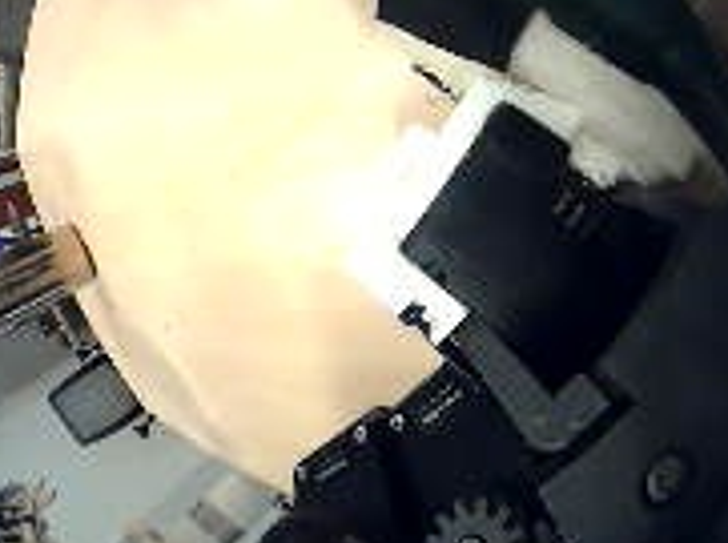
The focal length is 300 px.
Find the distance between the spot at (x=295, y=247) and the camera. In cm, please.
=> 15.4 cm
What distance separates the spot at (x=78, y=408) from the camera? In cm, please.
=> 136.2 cm
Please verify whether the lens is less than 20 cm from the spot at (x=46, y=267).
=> No
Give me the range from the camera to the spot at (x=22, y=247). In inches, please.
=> 9.7 in
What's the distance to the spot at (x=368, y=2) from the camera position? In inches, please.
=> 3.3 in
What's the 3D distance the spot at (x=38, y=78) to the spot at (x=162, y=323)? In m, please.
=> 0.396 m
